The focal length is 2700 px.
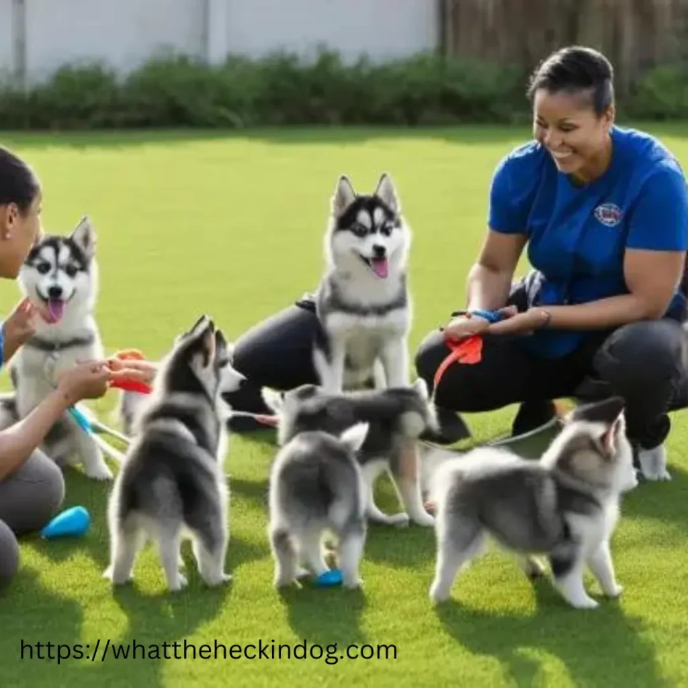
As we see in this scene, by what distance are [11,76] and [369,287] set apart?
84.9ft

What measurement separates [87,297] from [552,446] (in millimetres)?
3954

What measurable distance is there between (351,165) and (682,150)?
3.92m

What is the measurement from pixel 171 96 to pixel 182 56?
7.85 feet

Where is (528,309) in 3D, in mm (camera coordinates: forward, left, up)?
(10271, -703, 132)

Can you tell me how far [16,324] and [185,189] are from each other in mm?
15212

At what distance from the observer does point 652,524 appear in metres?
9.07

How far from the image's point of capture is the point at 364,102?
37.1 meters

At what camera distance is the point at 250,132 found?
113 feet

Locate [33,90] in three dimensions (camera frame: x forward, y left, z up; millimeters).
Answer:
(35935, 4133, 3380)

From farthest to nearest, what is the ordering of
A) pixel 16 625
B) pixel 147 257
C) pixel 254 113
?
pixel 254 113
pixel 147 257
pixel 16 625

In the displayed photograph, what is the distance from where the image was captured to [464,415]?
11639 millimetres

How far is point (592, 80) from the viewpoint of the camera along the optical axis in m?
9.12

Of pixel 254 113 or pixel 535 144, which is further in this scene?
pixel 254 113

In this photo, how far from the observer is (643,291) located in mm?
9624

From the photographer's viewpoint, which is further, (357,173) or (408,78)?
(408,78)

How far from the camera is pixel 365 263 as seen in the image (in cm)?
1202

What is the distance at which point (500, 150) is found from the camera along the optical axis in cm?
2890

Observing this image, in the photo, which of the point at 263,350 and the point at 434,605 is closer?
the point at 434,605

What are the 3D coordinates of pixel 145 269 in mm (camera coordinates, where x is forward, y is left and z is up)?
(17806, 1311, 490)

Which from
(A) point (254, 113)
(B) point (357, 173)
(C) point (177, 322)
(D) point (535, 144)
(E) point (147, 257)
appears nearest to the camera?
(D) point (535, 144)

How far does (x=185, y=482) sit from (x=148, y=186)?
56.1 ft

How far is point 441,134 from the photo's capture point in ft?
109
